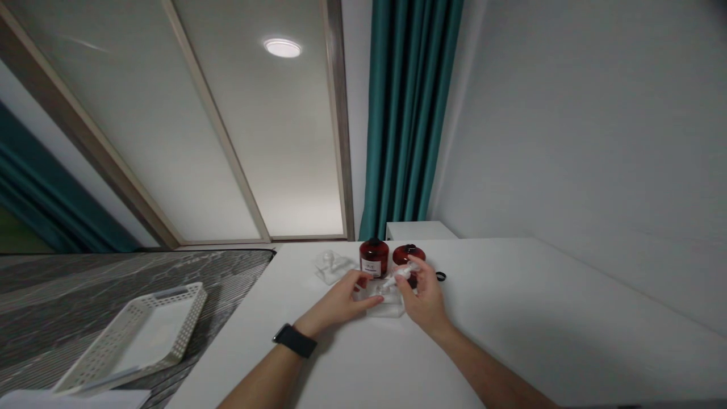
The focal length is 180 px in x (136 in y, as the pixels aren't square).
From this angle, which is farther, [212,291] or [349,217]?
[349,217]

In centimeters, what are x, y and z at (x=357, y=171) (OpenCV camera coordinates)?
(-3.7, -32.6, 123.9)

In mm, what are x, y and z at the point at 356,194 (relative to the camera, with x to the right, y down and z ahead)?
(-52, -129, 1374)

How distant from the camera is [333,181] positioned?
1.452 metres

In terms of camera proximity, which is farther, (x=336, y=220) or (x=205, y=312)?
(x=336, y=220)

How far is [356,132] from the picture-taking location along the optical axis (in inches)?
42.72

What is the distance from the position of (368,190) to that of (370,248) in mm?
897

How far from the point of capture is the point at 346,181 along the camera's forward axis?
135.8 centimetres

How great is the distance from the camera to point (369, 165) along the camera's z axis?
1150 millimetres

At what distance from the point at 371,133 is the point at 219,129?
1.031 m

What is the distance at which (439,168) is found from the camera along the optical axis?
1339 mm

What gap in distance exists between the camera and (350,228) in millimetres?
1623

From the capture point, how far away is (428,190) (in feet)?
4.130

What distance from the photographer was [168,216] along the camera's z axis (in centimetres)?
176.1

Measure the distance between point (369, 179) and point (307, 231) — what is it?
41.17 inches

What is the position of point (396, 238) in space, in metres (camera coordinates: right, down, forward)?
(0.222, 0.271, 1.169)

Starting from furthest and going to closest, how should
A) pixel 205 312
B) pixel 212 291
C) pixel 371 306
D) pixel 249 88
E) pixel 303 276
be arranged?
pixel 249 88 → pixel 212 291 → pixel 205 312 → pixel 303 276 → pixel 371 306

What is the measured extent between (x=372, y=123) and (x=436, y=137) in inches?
15.14

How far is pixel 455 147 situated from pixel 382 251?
118.3 centimetres

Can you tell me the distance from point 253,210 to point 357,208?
3.309ft

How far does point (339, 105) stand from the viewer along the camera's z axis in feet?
3.340

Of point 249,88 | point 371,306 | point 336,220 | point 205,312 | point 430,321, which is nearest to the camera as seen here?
point 430,321
